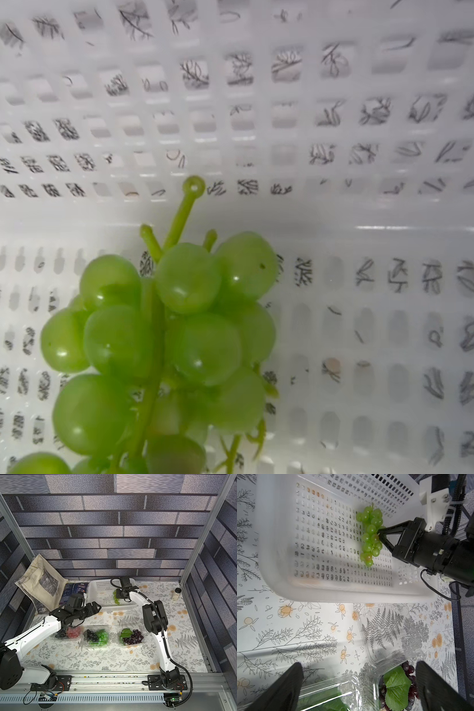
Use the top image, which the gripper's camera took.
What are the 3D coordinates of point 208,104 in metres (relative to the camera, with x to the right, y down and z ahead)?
(-0.008, -0.031, 0.103)

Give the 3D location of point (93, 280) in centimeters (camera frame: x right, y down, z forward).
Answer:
(-3.9, 1.1, 10.0)

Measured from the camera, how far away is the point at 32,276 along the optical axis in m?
0.147

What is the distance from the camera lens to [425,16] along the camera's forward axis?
8.4 cm

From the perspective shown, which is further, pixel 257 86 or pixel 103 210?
pixel 103 210

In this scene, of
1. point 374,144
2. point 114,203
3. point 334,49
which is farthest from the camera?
point 114,203

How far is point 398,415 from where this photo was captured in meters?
0.127

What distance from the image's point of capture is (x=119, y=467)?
0.083m

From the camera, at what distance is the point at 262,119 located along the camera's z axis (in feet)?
0.352

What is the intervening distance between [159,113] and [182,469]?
83 millimetres

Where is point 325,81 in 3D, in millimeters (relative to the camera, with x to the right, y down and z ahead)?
(19, -32, 96)

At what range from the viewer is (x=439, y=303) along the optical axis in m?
0.133

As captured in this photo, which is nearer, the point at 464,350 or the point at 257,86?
the point at 257,86

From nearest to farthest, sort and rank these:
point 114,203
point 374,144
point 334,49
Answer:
point 334,49 < point 374,144 < point 114,203

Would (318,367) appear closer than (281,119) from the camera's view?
No

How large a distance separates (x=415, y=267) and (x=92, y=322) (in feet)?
0.335

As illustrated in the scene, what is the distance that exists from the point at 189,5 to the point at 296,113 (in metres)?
0.038

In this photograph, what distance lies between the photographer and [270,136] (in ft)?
0.369

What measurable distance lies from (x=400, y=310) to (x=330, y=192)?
0.041 meters

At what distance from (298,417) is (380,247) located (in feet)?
0.192

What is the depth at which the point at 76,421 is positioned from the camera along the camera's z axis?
8.1 centimetres

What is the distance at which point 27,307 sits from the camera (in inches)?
5.69

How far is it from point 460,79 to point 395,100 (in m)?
0.012
